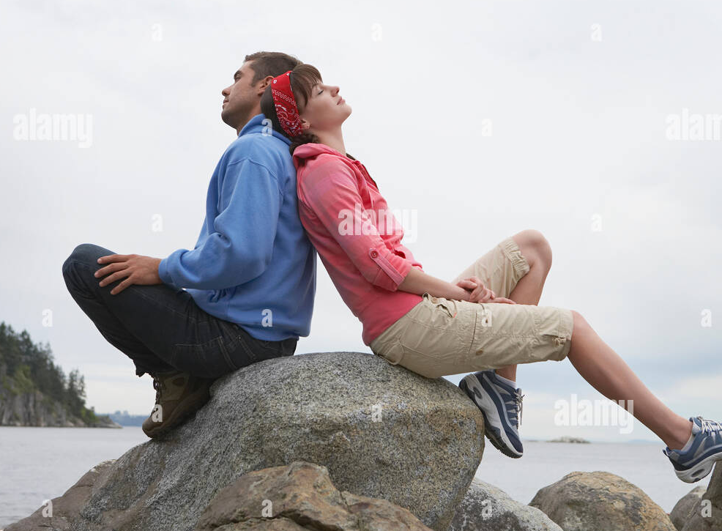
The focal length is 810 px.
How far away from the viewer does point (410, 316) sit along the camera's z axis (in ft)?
16.5

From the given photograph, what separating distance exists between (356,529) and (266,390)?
1.20m

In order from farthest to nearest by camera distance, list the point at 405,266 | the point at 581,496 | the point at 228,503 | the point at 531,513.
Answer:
the point at 581,496 > the point at 531,513 > the point at 405,266 > the point at 228,503

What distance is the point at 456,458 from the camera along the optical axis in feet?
16.7

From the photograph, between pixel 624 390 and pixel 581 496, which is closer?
pixel 624 390

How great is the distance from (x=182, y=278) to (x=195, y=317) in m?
0.33

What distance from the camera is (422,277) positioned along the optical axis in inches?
199

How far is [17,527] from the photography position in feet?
25.3

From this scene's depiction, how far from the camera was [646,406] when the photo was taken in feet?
17.2

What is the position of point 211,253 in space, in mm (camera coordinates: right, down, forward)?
(-919, -77, 4989)

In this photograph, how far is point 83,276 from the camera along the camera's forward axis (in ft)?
17.0

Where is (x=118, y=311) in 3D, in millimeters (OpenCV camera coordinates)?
(-1548, 295, 5212)

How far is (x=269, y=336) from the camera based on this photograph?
5.43 m

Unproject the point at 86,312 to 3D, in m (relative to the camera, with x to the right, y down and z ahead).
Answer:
(-1.81, 0.31, 5.38)

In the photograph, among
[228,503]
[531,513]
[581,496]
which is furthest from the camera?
[581,496]

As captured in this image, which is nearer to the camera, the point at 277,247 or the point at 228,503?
the point at 228,503

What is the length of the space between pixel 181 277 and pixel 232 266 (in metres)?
0.33

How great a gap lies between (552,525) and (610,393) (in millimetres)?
2497

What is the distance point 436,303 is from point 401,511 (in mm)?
1372

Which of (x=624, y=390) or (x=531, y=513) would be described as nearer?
(x=624, y=390)

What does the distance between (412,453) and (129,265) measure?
214 cm

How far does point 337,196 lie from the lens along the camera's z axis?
5051mm

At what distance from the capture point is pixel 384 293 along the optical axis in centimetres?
512
